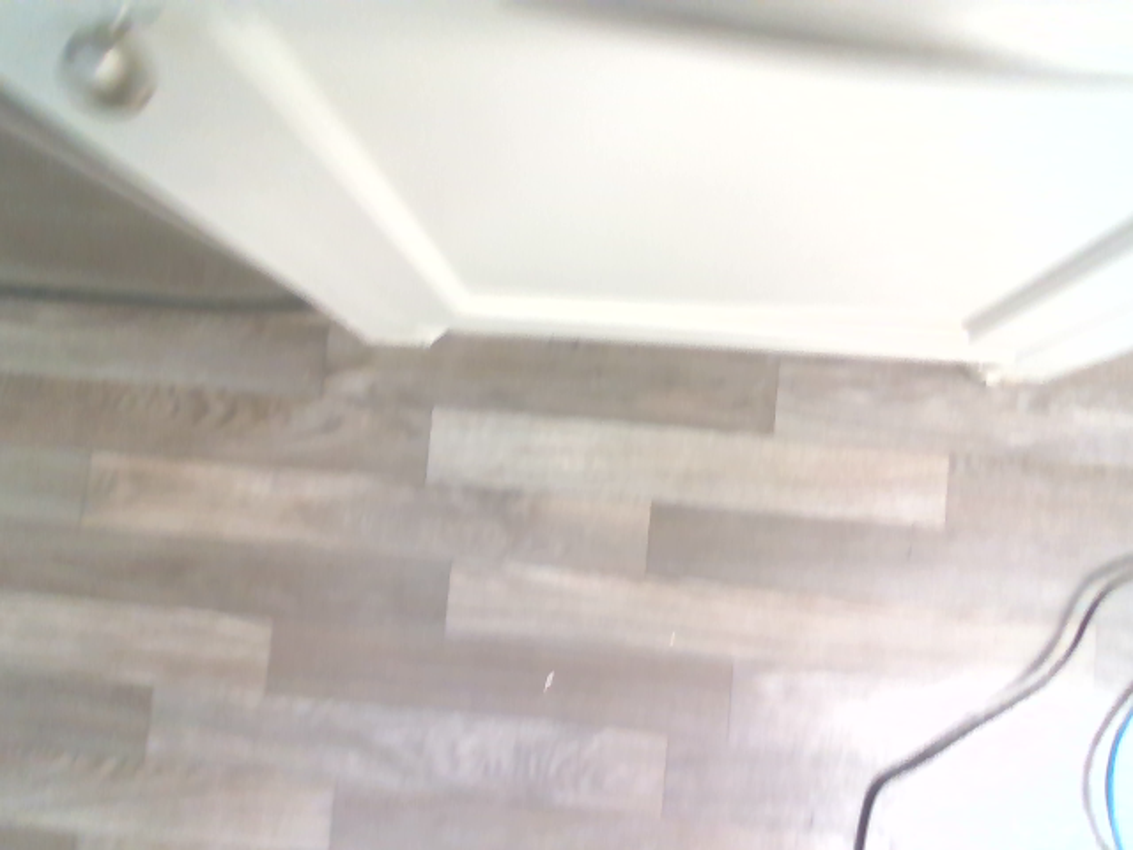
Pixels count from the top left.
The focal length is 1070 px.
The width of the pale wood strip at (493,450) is 2.6 in.
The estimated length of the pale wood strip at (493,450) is 17.5 in.
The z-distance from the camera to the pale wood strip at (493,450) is 36.8 in.
